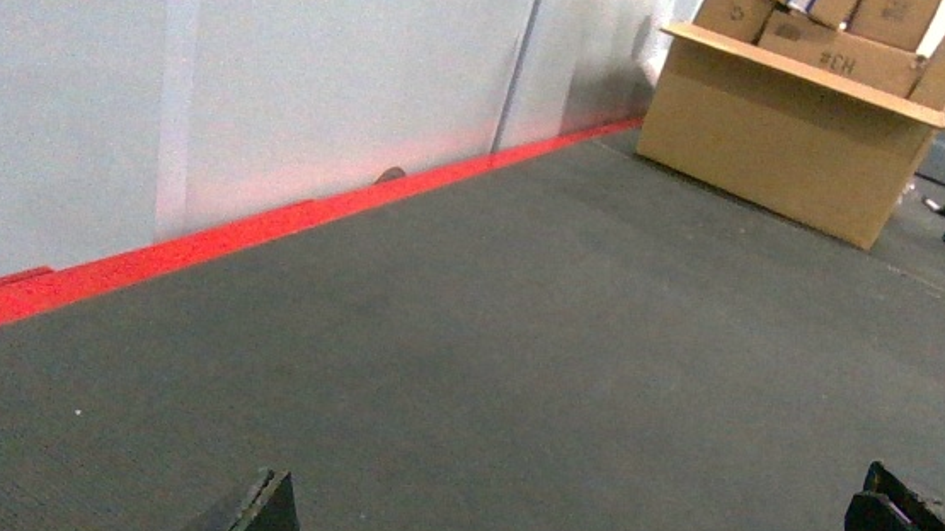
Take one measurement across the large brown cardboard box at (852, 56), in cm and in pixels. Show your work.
True size ~ 27.2 cm
Endpoints: (765, 27), (917, 78)
Size in the image = sqrt((917 - 765)**2 + (78 - 27)**2) = 160 px
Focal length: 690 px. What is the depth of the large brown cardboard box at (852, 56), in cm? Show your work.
Distance from the camera = focal length * true size / size in the image = 690 * 27.2 / 160 = 117.3 cm
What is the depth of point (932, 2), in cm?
109.9
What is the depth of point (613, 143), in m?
1.389
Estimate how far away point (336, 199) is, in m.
0.737
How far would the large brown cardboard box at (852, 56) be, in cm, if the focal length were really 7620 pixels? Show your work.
Distance from the camera = focal length * true size / size in the image = 7620 * 27.2 / 160 = 1295.4 cm
